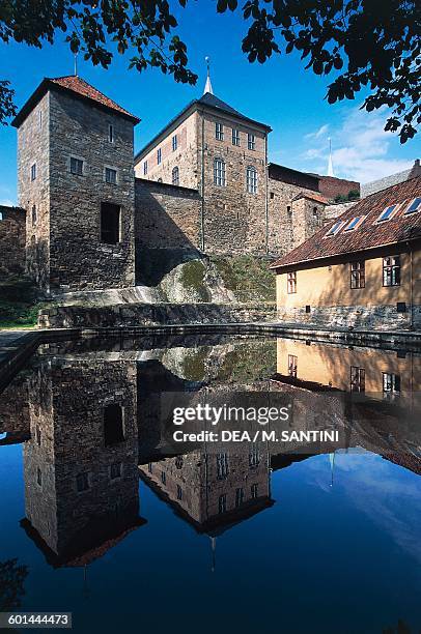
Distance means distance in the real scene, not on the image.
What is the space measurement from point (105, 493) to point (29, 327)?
1455cm

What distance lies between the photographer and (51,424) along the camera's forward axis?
392 centimetres

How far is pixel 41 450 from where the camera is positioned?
10.8ft

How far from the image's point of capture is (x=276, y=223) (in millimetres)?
35750

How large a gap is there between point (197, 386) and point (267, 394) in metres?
1.15

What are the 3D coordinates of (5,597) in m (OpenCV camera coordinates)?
(-0.91, 1.25, 1.56)

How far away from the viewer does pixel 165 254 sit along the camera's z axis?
2880 centimetres

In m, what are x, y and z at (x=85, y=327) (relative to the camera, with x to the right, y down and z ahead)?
(-5.56, 0.48, 15.59)

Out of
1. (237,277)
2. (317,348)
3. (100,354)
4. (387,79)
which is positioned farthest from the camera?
(237,277)

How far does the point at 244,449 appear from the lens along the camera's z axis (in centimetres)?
336

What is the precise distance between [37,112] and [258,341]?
756 inches

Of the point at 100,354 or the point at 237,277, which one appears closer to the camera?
the point at 100,354

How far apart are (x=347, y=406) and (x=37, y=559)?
401cm

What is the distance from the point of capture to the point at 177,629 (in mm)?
1379

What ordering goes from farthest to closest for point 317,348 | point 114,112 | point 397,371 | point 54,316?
point 114,112 → point 54,316 → point 317,348 → point 397,371

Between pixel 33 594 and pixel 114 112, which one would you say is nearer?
pixel 33 594

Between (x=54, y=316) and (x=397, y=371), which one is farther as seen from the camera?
(x=54, y=316)

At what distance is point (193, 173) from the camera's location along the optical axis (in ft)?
101

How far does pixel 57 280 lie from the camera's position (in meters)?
20.0

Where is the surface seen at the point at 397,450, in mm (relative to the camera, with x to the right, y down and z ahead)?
(1750, 1246, 3275)

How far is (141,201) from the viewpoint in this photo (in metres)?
27.8

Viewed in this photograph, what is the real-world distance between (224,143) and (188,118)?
12.4 feet

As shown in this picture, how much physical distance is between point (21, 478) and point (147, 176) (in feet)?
131
